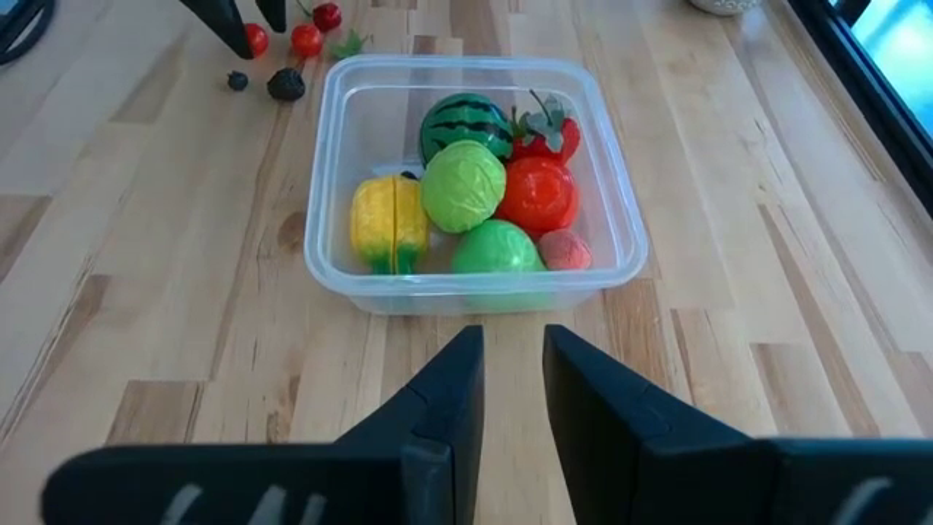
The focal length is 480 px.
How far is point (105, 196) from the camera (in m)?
0.311
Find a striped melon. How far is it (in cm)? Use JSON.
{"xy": [465, 124], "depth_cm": 29.3}
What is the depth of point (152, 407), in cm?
24.4
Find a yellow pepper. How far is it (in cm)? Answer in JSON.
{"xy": [388, 216], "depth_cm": 26.8}
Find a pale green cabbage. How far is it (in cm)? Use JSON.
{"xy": [465, 185], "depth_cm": 25.5}
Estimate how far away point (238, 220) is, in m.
0.310
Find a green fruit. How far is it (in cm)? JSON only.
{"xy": [496, 250], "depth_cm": 25.3}
